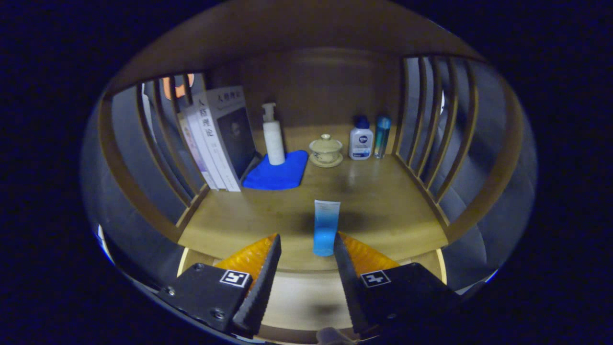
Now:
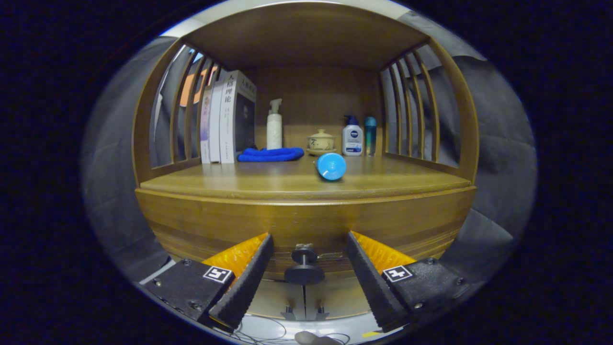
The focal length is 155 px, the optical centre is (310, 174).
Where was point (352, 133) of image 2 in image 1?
[361, 138]
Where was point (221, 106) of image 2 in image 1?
[205, 140]
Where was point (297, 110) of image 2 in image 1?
[297, 110]
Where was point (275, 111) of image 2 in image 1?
[270, 117]
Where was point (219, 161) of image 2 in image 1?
[226, 189]
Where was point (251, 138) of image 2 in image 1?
[251, 147]
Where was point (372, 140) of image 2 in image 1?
[383, 141]
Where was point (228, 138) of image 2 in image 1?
[227, 171]
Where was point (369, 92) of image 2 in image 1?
[387, 82]
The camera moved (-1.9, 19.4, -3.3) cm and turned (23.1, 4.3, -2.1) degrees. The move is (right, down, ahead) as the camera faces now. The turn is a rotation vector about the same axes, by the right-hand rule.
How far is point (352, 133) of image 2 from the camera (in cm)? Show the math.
Same point in image 1: (361, 138)
Lens distortion: too large to triangulate
Depth by eye ≈ 42.7 cm
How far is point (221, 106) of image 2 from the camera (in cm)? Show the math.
Same point in image 1: (205, 140)
Lens distortion: too large to triangulate
Depth by eye ≈ 27.8 cm
